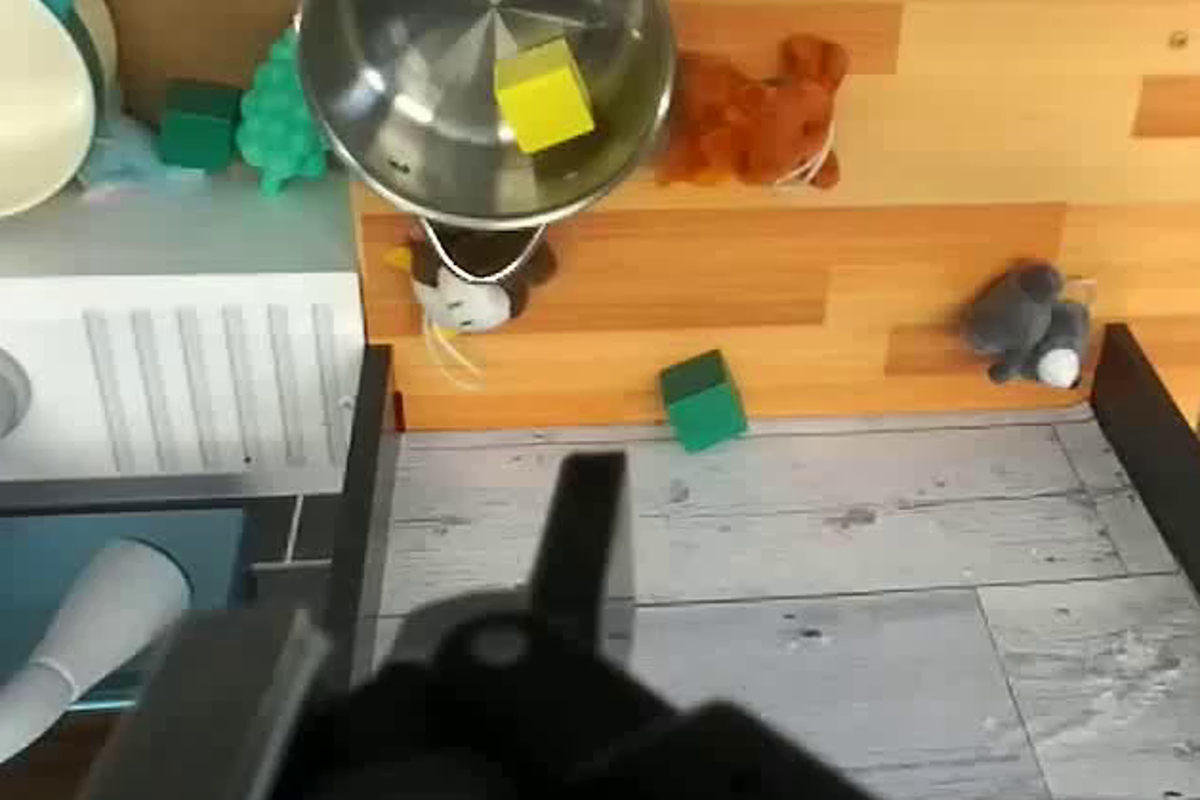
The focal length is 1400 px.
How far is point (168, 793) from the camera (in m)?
0.09
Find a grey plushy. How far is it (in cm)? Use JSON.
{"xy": [1029, 327], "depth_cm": 63.1}
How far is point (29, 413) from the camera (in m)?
0.60
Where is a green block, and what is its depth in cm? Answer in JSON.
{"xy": [703, 401], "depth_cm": 63.8}
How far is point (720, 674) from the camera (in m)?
0.54
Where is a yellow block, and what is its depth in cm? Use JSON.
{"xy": [544, 96], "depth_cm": 54.0}
